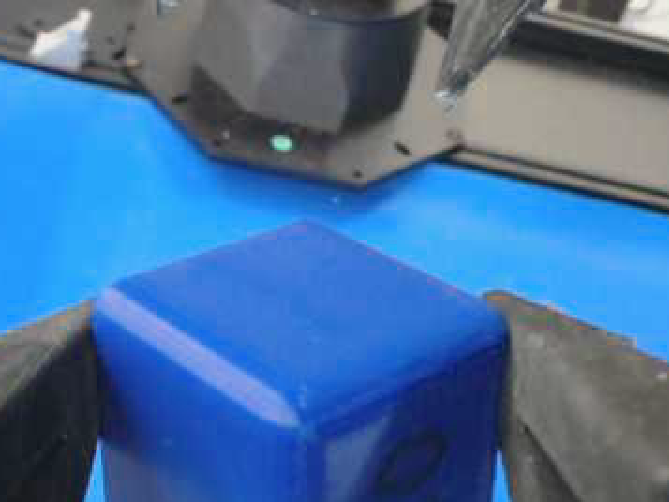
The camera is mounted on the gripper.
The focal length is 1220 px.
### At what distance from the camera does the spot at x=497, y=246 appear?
672 mm

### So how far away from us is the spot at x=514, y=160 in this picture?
717 mm

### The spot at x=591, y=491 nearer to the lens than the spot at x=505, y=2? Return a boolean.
true

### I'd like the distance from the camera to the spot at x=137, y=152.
660 mm

